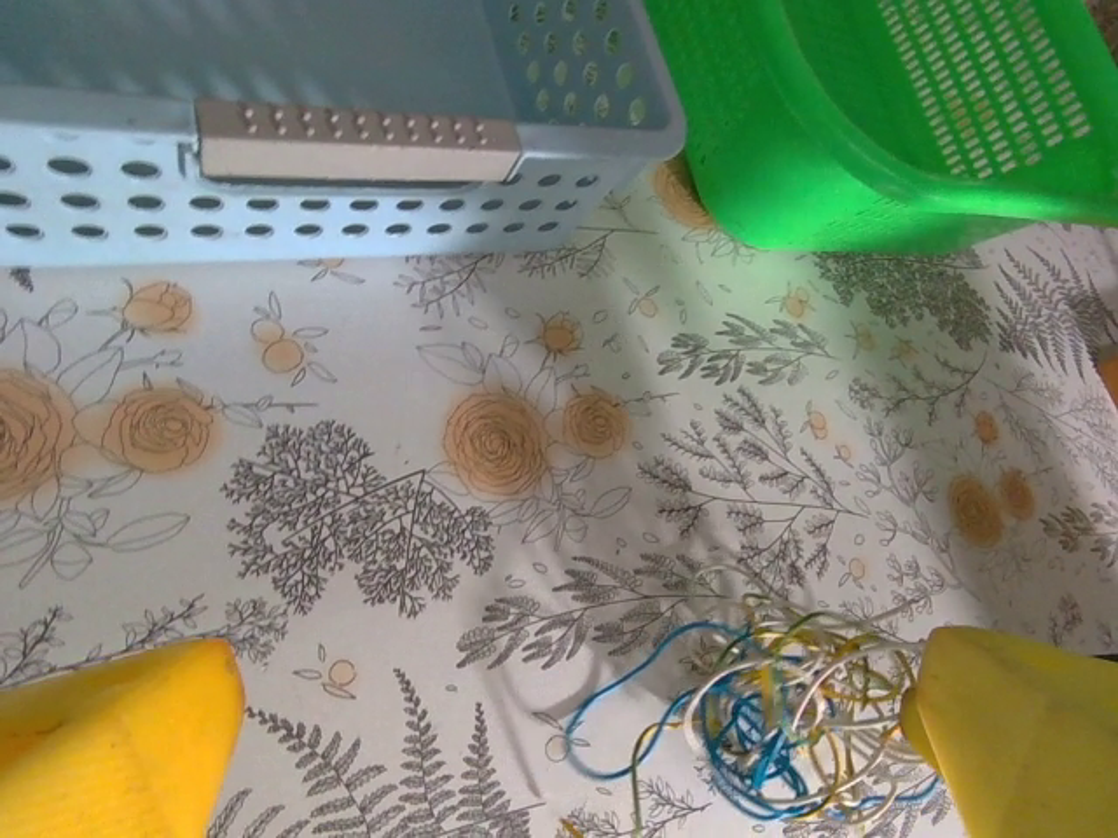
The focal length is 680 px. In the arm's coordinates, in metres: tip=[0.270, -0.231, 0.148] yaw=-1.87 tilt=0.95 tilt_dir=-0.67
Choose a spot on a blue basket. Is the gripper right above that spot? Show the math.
Blue basket: at (177, 130)
Where the gripper would land: (379, 693)
Offset right in the image ~ -0.072 m
Offset up in the image ~ 0.111 m
Image right, in the arm's axes = (cos(yaw), sin(yaw)) = (cos(-1.87), sin(-1.87)) = (-0.295, -0.956)
Image up, in the arm's axes = (-sin(yaw), cos(yaw)) = (0.956, -0.295)
Move = offset right * image right + offset up * image up = -0.072 * (-0.295, -0.956) + 0.111 * (0.956, -0.295) = (0.127, 0.036) m
Target = tip + move = (0.270, -0.231) + (0.127, 0.036) = (0.397, -0.195) m
Length of the move = sqrt(0.127**2 + 0.036**2) = 0.132 m
Lined up (within 0.02 m)? 0.132 >= 0.02, so no
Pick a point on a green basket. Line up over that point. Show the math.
Green basket: at (891, 126)
Where the gripper would land: (379, 693)
Offset right in the image ~ 0.285 m
Offset up in the image ~ 0.332 m
Image right, in the arm's axes = (cos(yaw), sin(yaw)) = (cos(-1.87), sin(-1.87)) = (-0.295, -0.956)
Image up, in the arm's axes = (-sin(yaw), cos(yaw)) = (0.956, -0.295)
Move = offset right * image right + offset up * image up = 0.285 * (-0.295, -0.956) + 0.332 * (0.956, -0.295) = (0.233, -0.370) m
Target = tip + move = (0.270, -0.231) + (0.233, -0.370) = (0.503, -0.601) m
Length of the move = sqrt(0.233**2 + (-0.370)**2) = 0.437 m
Already lined up (within 0.02 m)? 0.437 >= 0.02, so no
